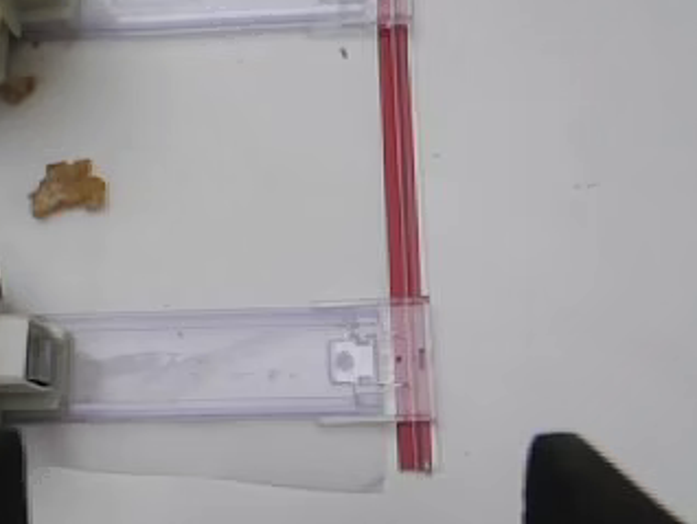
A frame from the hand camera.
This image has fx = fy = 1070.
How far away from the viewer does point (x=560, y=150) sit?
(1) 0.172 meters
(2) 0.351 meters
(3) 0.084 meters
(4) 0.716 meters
(2)

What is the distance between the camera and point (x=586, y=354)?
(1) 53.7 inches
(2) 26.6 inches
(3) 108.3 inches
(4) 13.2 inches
(4)

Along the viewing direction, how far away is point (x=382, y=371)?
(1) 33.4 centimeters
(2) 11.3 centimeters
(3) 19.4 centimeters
(1)

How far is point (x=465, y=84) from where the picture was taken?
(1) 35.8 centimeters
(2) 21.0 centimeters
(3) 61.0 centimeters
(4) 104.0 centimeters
(1)

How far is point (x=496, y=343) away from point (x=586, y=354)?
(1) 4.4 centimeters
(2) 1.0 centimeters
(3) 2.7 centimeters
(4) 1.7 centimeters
(3)

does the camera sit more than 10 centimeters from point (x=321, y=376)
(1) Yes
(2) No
(1)

